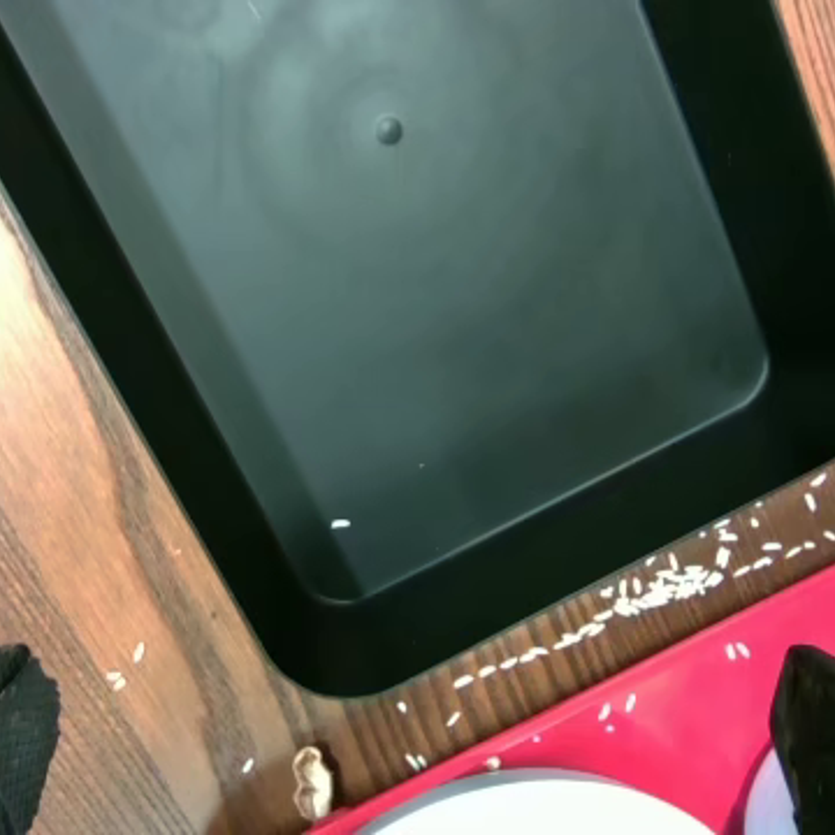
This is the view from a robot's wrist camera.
Q1. Give the two-axis move, ignoring depth, that centers the gripper on the black tray seen at (x=441, y=233). Use centimetres.
A1. right by 0.9 cm, then up by 2.4 cm

Q2. What's the remaining forward stroke to the black tray seen at (x=441, y=233)? Use centimetres.
A2. 15.2 cm

